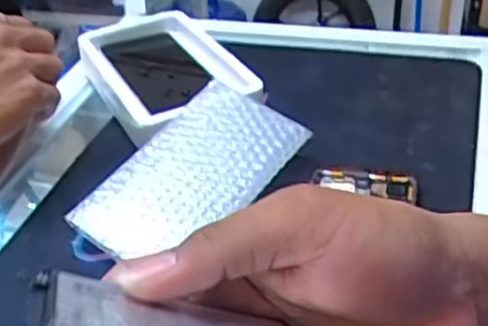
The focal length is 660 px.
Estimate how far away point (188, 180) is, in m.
0.445
